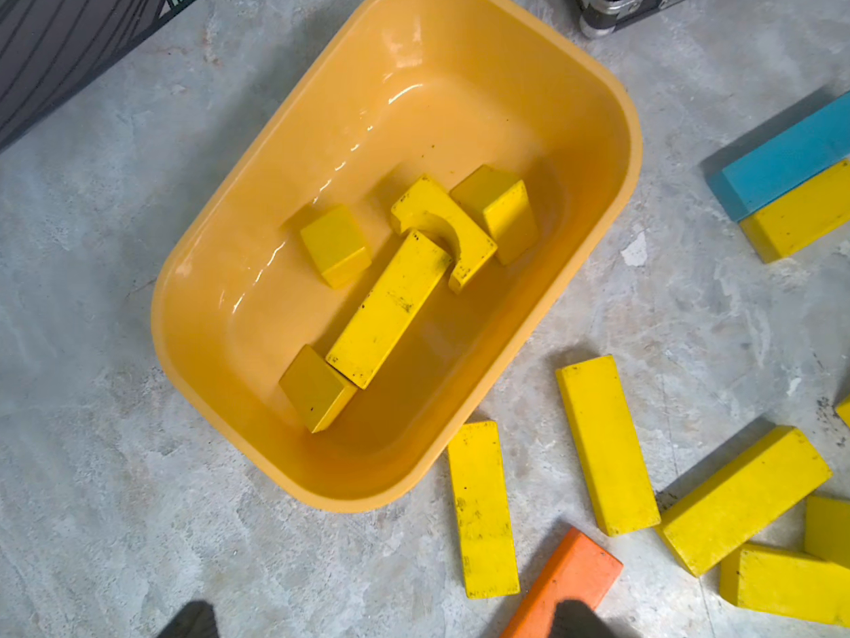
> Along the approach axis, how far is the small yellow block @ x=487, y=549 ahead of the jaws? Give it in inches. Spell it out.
Five inches
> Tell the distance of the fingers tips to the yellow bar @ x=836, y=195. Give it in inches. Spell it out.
Thirteen inches
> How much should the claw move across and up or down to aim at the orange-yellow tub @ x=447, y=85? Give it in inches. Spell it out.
Right two inches, then up four inches
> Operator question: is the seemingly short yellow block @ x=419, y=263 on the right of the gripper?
Yes
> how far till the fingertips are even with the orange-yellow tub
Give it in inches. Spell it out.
Eleven inches
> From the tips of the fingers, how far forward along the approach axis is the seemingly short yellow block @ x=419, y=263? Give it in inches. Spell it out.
Eight inches
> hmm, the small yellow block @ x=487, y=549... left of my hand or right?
Right
